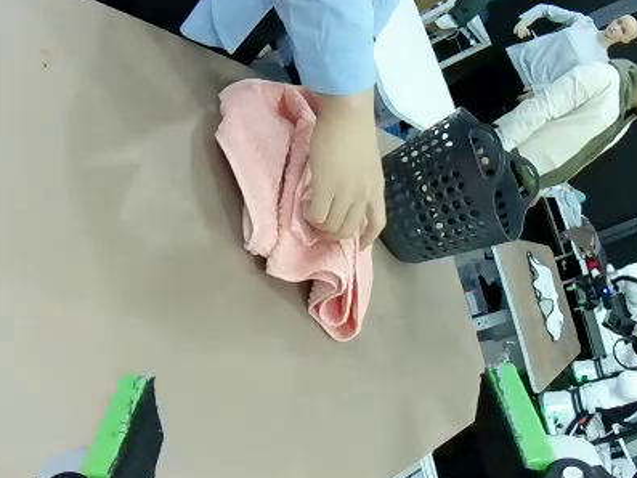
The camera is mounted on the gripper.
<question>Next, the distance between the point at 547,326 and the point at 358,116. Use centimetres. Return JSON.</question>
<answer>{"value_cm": 204.9}</answer>
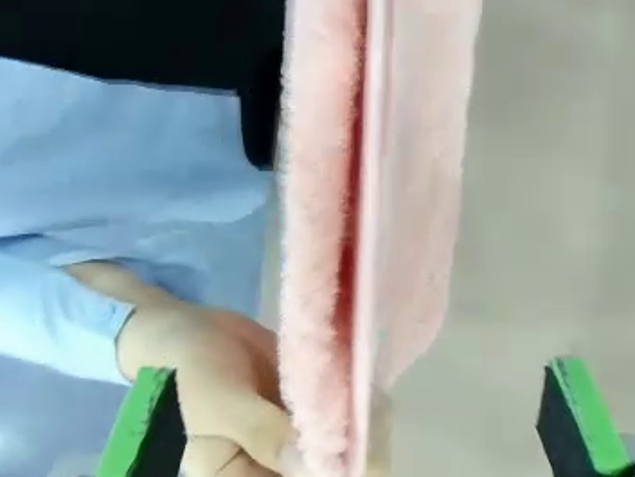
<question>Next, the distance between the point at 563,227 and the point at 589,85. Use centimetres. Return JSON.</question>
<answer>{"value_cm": 13.6}</answer>
